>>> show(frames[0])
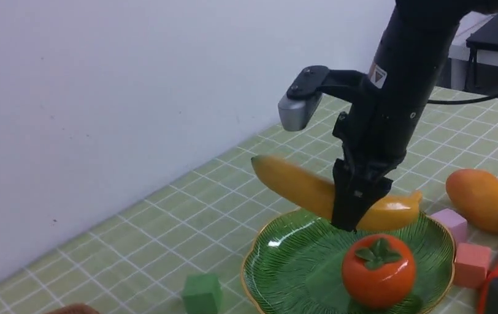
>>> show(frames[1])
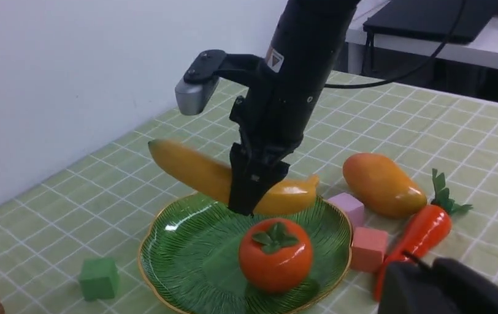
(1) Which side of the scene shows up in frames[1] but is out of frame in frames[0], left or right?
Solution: Right.
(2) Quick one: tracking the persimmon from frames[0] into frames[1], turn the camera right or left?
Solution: Left.
